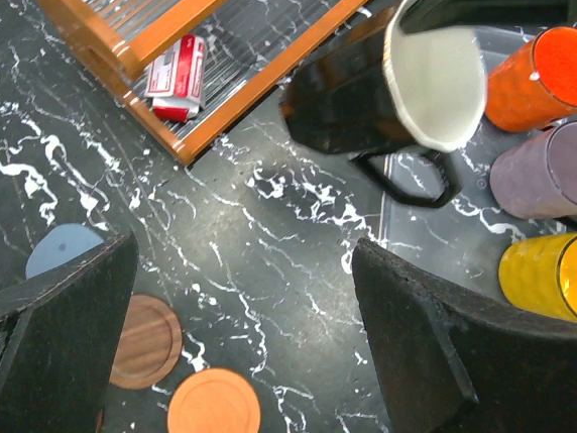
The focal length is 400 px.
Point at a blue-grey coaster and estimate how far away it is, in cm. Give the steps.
Location: (67, 241)
Opposite edges: (27, 261), (90, 229)
Size in the image = sqrt((90 - 27)**2 + (261 - 229)**2) = 71 px
Real size ~ 6.9 cm
Depth = focal length * real size / size in the image = 400 * 6.9 / 71 = 38.9 cm
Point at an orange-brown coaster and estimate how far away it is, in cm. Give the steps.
Location: (149, 346)
Opposite edges: (138, 389), (162, 301)
Size in the image = sqrt((162 - 138)**2 + (389 - 301)**2) = 91 px
Real size ~ 8.5 cm
Depth = focal length * real size / size in the image = 400 * 8.5 / 91 = 37.4 cm
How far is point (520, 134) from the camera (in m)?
0.464
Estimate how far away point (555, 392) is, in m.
0.053
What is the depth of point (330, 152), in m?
0.257
